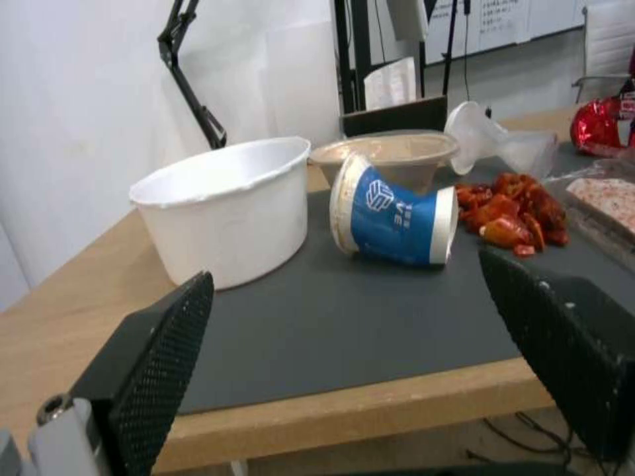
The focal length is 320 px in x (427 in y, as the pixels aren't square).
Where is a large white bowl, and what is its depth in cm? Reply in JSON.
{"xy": [223, 212], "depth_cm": 32.5}
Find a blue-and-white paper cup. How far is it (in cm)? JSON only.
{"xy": [380, 219], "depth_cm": 31.6}
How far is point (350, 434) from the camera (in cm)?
22.2
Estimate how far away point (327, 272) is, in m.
0.358
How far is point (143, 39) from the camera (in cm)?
75.5
